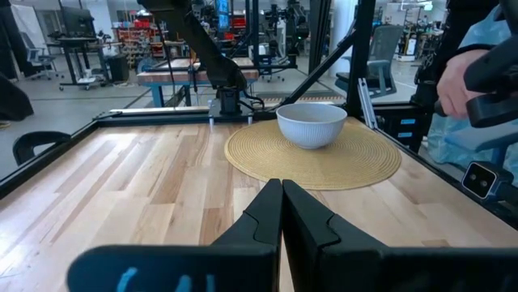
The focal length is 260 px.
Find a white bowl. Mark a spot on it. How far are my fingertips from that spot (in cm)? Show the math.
Where the fingertips would meet: pixel (285, 194), depth: about 11.0 cm
White bowl: pixel (304, 128), depth: about 52.3 cm
Forward = object depth - fingertip depth = 52.3 - 11.0 = 41.3 cm
Right of the fingertips: about 7.7 cm
Down from the fingertips: about -5.8 cm
Distance = sqrt(forward^2 + right^2 + down^2) = sqrt(41.3^2 + 7.7^2 + (-5.8)^2) = 42.4 cm
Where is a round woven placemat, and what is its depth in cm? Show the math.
Pixel: (357, 161)
Opposite edges: (225, 151), (400, 159)
Size in pixels = sqrt((400 - 225)^2 + (159 - 151)^2) = 175 px
Actual size: about 36.2 cm
Depth = focal length * actual size / size in pixels = 260 * 36.2 / 175 = 53.8 cm
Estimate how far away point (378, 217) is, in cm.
36.7
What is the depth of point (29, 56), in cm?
420.1
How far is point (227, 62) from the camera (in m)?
0.667
